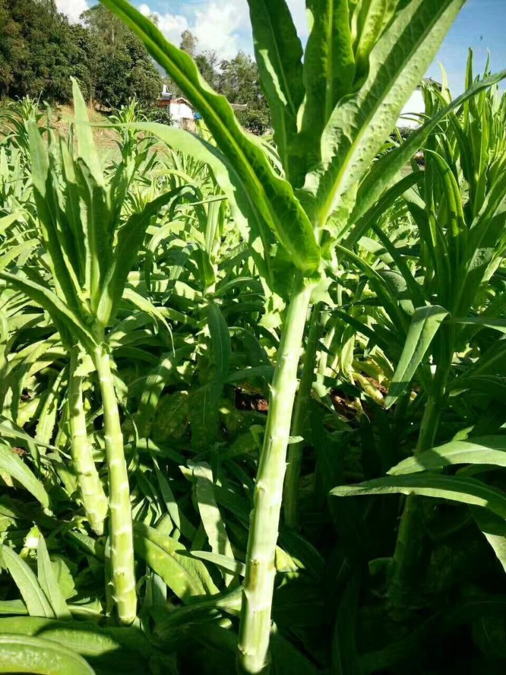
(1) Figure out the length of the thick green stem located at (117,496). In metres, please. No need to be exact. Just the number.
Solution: 0.37
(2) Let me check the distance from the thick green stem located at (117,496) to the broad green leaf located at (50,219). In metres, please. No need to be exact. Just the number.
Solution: 0.37
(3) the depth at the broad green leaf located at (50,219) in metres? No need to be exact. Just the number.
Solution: 0.88
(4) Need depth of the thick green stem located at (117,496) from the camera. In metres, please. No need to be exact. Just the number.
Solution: 0.90
